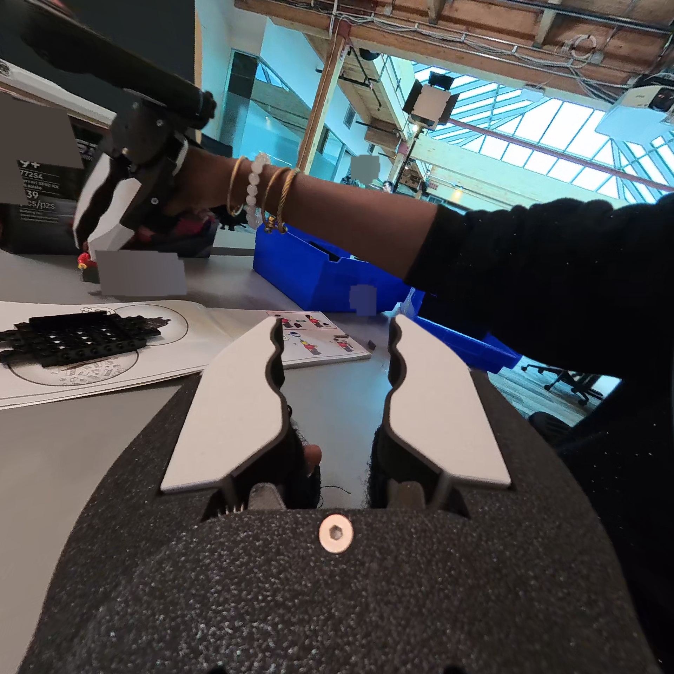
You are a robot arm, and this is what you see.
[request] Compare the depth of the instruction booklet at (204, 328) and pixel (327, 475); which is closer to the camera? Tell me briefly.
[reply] The closer one is pixel (327, 475).
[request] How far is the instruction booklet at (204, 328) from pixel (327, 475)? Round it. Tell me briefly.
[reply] ~8 inches
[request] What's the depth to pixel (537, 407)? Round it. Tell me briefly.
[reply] Estimated at 98 inches.
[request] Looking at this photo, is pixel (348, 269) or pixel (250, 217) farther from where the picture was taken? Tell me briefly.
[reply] Pixel (348, 269) sits farther back.
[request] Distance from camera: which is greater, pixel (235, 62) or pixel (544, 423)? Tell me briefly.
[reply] The more distant is pixel (235, 62).
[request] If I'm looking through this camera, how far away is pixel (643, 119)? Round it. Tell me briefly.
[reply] It's roughly 105 inches from the lens.
